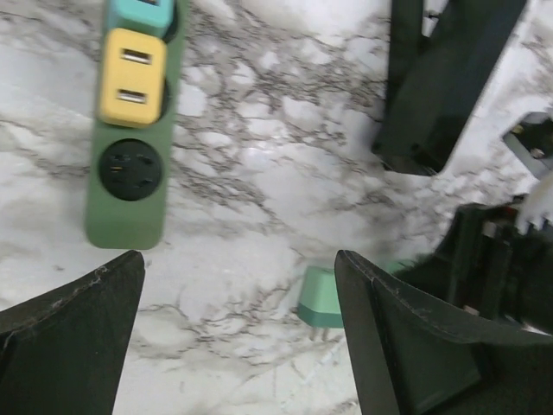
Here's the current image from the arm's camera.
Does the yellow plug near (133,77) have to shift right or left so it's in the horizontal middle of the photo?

Right.

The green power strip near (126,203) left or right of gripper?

Left.

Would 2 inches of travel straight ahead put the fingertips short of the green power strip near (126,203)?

Yes.

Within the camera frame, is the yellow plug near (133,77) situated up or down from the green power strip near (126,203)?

Up.

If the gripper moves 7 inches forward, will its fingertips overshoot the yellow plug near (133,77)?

Yes.

